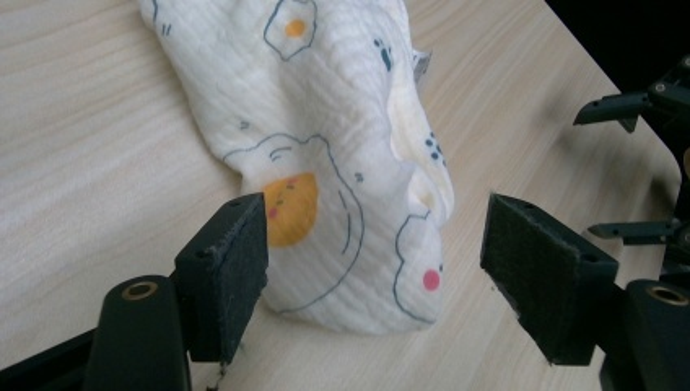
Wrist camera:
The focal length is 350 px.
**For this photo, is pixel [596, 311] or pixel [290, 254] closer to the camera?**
pixel [596, 311]

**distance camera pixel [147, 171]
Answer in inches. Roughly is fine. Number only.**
6

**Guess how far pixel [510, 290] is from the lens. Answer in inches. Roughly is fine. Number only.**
4

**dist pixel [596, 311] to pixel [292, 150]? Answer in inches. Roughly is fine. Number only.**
5

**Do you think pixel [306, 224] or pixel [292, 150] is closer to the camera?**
pixel [306, 224]

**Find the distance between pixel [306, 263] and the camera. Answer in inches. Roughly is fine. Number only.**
5

